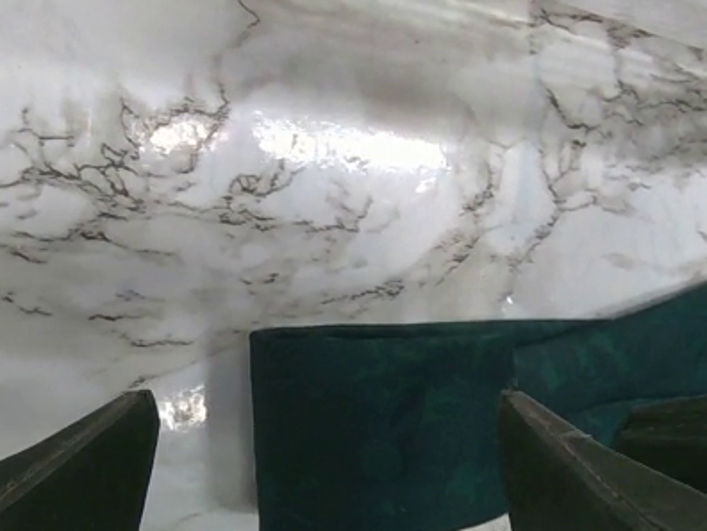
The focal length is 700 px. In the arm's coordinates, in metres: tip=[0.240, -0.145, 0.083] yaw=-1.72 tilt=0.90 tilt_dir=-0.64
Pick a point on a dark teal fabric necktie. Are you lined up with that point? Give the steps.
Dark teal fabric necktie: pixel (375, 417)
Spot straight below the gripper: (209, 360)
Offset right in the image ≈ 0.033 m
Offset up in the image ≈ -0.013 m
Image right, in the arm's axes = (cos(yaw), sin(yaw)) = (cos(-1.72), sin(-1.72)) = (-0.149, -0.989)
Image up, in the arm's axes = (-sin(yaw), cos(yaw)) = (0.989, -0.149)
Move = offset right × image right + offset up × image up = 0.033 × (-0.149, -0.989) + (-0.013) × (0.989, -0.149) = (-0.018, -0.031) m
Goal = tip + move = (0.240, -0.145) + (-0.018, -0.031) = (0.222, -0.176) m
Length of the move = √((-0.018)² + (-0.031)²) = 0.036 m
Lined up (within 0.02 m)? 0.036 ≥ 0.02, so no
